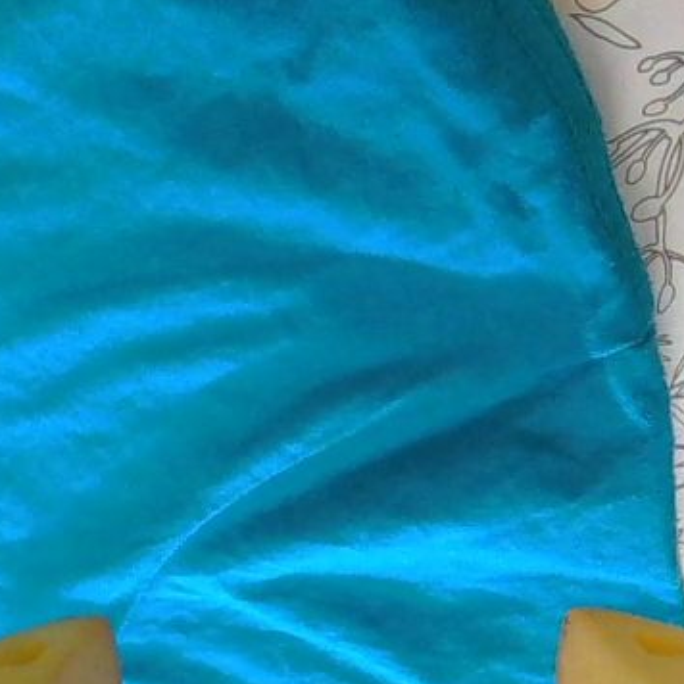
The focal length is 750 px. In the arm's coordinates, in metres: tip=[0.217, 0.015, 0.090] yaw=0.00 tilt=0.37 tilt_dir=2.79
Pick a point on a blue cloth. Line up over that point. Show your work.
Blue cloth: at (177, 273)
Going straight down, the gripper lands at: (460, 420)
Error right in the picture: about -0.067 m
Error up in the picture: about 0.029 m
Picture right, in the arm's axes = (cos(yaw), sin(yaw)) = (cos(0.00), sin(0.00)) = (1.000, 0.000)
Picture up, in the arm's axes = (-sin(yaw), cos(yaw)) = (0.000, 1.000)
Move = error right * picture right + error up * picture up = -0.067 * (1.000, 0.000) + 0.029 * (0.000, 1.000) = (-0.067, 0.029) m
Goal = tip + move = (0.217, 0.015) + (-0.067, 0.029) = (0.150, 0.044) m
Distance to move = sqrt((-0.067)^2 + 0.029^2) = 0.073 m
Lined up to begin with (within 0.02 m)? 0.073 >= 0.02, so no
